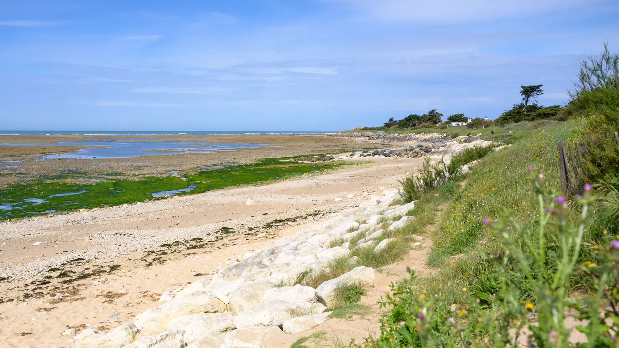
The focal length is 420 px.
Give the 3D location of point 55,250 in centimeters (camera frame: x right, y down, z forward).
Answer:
(-729, 220, 1170)

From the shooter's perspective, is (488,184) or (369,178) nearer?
(488,184)

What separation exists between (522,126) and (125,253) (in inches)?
1314

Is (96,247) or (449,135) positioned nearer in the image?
(96,247)

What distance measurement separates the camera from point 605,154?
5907mm

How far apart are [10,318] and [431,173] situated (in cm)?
1008

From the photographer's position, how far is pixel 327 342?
13.3 feet

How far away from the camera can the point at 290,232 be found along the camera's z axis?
42.2 feet

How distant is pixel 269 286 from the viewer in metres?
6.86

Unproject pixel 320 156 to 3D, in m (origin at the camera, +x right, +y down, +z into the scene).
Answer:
(0.98, -1.70, 40.30)

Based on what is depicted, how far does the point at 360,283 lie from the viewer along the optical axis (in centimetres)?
562

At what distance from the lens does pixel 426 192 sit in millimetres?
11275

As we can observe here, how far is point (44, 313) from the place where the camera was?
774 cm

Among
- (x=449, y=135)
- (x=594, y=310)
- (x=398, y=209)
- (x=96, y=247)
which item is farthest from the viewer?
(x=449, y=135)

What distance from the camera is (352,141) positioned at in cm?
7042

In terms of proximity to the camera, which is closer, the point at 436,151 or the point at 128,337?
the point at 128,337

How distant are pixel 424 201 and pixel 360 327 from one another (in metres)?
6.13

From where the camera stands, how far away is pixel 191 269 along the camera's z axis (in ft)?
32.6

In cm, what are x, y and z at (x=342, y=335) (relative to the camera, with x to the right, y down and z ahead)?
(32, 161, 420)

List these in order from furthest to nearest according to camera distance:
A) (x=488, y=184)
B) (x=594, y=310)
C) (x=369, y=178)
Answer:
(x=369, y=178), (x=488, y=184), (x=594, y=310)

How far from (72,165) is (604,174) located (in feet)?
113

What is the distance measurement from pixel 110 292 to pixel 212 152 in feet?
131

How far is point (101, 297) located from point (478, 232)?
7.29 metres
